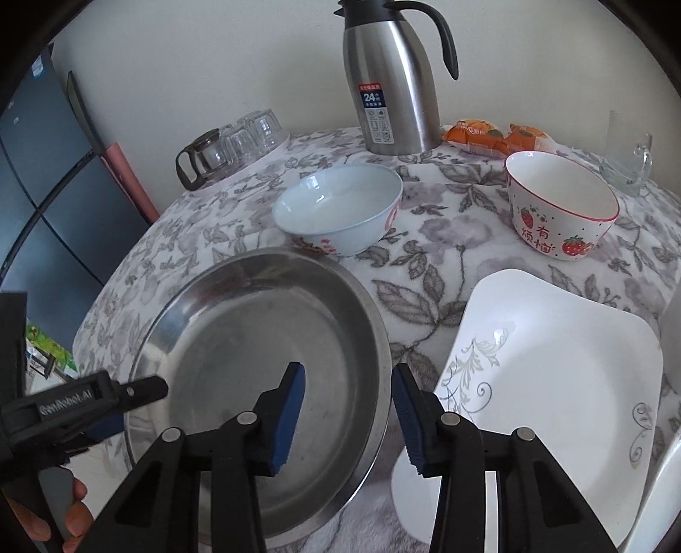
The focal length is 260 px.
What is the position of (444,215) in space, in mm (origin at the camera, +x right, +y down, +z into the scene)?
(97, -83, 233)

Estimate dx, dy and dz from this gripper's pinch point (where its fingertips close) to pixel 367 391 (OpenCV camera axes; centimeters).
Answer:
(1.2, 1.6, 1.4)

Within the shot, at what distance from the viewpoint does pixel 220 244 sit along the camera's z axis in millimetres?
305

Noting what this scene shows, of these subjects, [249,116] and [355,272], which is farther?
[249,116]

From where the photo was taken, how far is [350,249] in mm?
198

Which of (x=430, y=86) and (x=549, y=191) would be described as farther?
(x=430, y=86)

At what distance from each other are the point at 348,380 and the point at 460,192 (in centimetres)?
21.9

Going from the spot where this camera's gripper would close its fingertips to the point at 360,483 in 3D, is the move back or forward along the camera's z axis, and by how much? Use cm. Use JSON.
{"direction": "back", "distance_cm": 3.2}

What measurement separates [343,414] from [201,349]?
148mm

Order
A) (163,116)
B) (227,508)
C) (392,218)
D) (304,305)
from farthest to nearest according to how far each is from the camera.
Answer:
(163,116), (304,305), (392,218), (227,508)

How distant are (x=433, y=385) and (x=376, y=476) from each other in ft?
0.213

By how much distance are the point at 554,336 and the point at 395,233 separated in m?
0.163

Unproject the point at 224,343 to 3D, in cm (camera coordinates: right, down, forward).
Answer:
(-10.6, 3.8, 21.1)

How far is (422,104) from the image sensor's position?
273 millimetres

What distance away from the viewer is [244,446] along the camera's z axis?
64mm

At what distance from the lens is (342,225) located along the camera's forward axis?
0.231 meters

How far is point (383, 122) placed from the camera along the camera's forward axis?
300mm

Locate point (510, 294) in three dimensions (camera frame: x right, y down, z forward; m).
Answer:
(0.104, -0.004, 0.141)

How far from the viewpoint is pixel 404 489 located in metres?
0.095

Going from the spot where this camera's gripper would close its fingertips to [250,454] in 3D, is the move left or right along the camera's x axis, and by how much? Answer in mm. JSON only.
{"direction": "left", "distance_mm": 29}

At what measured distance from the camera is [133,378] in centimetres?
17.3

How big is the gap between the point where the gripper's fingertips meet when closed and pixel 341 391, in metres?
0.039

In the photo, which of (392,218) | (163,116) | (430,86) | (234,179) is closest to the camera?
(392,218)

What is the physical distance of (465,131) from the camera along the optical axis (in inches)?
10.64

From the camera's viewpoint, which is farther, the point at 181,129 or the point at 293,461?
the point at 181,129

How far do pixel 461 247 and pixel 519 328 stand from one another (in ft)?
0.300

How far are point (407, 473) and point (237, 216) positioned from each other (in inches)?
14.53
